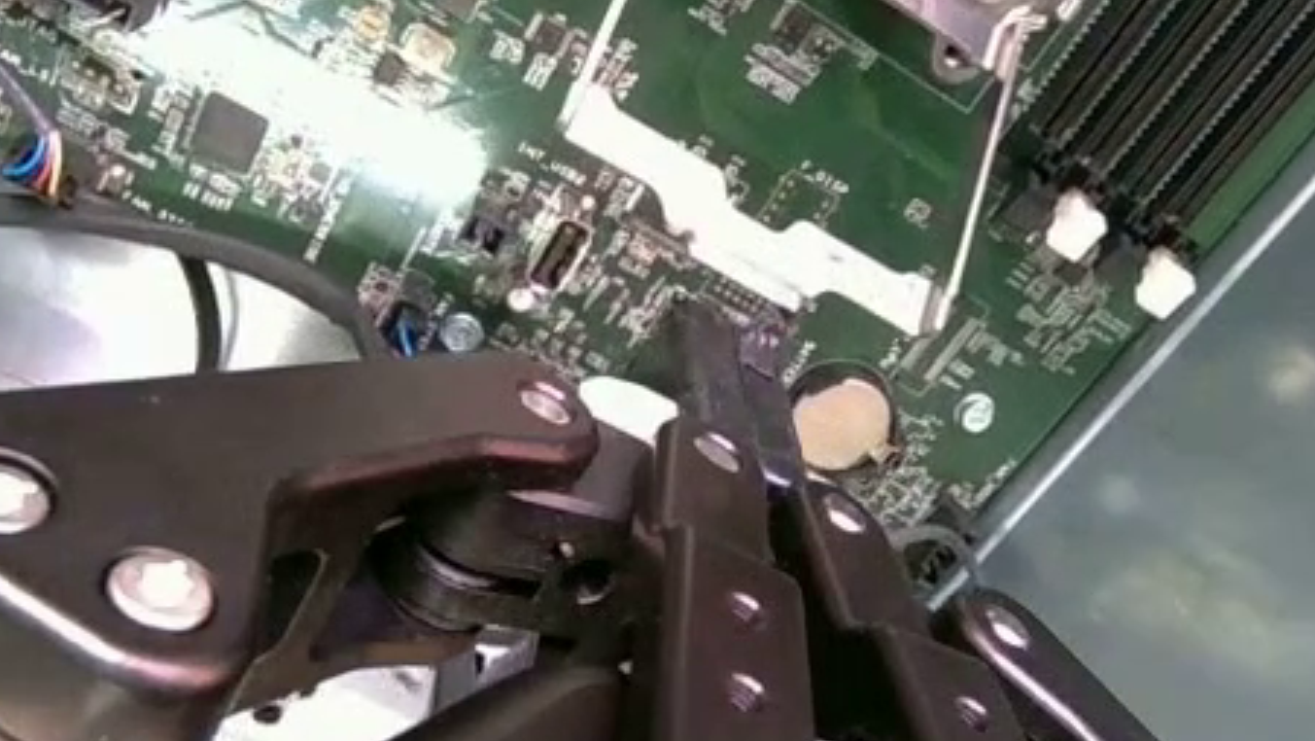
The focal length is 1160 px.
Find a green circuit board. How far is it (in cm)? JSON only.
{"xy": [360, 59], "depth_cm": 19.2}
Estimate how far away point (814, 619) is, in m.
0.111
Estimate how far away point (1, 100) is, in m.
0.194
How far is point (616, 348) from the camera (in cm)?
21.9
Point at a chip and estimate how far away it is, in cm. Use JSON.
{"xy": [228, 132], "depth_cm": 19.7}
